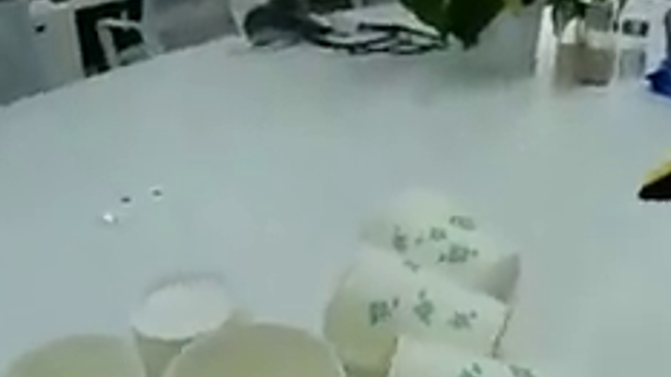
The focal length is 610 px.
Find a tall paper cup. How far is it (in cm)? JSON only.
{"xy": [421, 228], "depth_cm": 36.7}
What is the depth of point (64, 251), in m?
0.455
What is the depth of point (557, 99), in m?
0.805
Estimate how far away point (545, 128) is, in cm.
70.0
